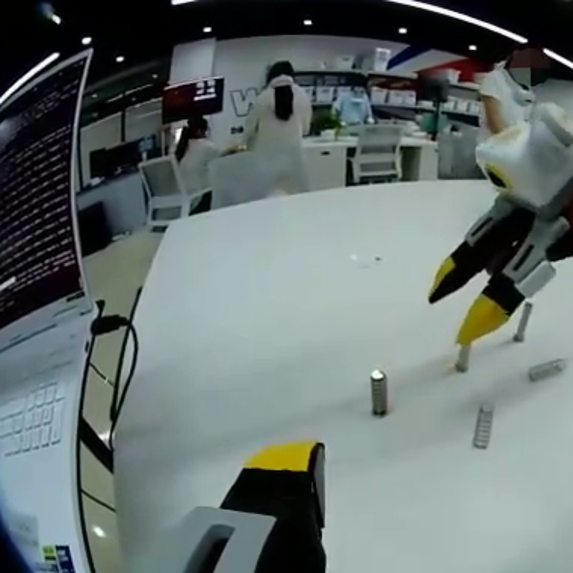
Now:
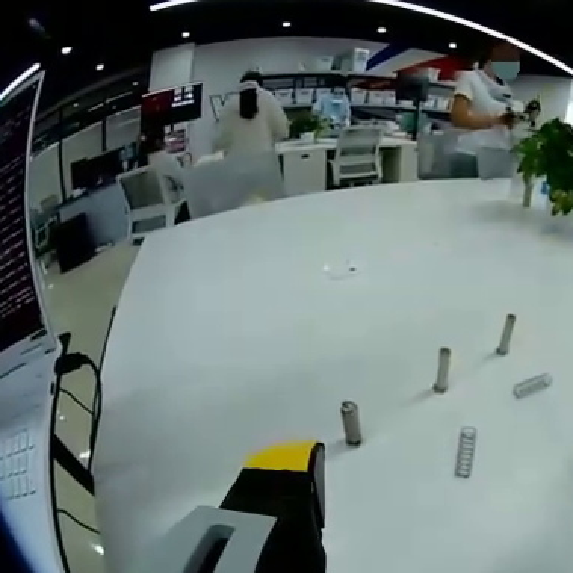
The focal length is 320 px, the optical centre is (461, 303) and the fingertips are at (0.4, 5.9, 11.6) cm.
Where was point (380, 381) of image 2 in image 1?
[403, 358]
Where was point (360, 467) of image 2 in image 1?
[384, 436]
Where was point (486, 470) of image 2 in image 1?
[503, 446]
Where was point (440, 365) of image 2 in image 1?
[461, 347]
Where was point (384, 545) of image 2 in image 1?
[404, 511]
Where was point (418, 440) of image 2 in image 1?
[439, 414]
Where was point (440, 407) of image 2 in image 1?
[460, 385]
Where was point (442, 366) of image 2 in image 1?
[463, 349]
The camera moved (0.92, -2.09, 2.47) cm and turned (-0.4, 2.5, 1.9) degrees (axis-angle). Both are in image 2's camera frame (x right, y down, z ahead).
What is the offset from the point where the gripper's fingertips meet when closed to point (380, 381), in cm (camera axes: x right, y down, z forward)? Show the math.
Same point in image 1: (403, 358)
Lens distortion: too large to triangulate
Estimated depth ≈ 34.9 cm
Right of the camera ≈ -9.2 cm
Down from the camera ≈ 8.9 cm
Offset = (right, down, depth) − fingertips = (-9.2, 8.9, 34.9) − (0.4, 5.9, 11.6) = (-9.6, 3.0, 23.3) cm
Between the fingers? no
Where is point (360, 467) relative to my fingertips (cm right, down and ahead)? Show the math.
Same point in image 1: (384, 436)
Lens distortion: too large to triangulate
Estimated depth ≈ 25.5 cm
Right of the camera ≈ -9.2 cm
Down from the camera ≈ 15.0 cm
Offset = (right, down, depth) − fingertips = (-9.2, 15.0, 25.5) − (0.4, 5.9, 11.6) = (-9.6, 9.1, 13.9) cm
Between the fingers? no
